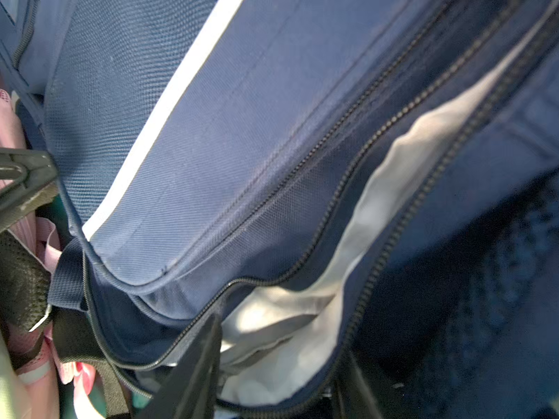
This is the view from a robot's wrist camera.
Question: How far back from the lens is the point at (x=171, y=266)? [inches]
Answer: 4.2 inches

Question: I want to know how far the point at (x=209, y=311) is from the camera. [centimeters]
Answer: 10.3 centimeters

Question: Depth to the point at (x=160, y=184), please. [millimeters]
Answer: 99 millimeters

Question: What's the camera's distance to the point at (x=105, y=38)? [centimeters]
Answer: 9.8 centimeters

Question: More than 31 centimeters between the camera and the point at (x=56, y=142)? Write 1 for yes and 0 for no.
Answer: 0

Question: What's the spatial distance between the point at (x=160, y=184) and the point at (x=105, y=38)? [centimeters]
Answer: 6.7 centimeters

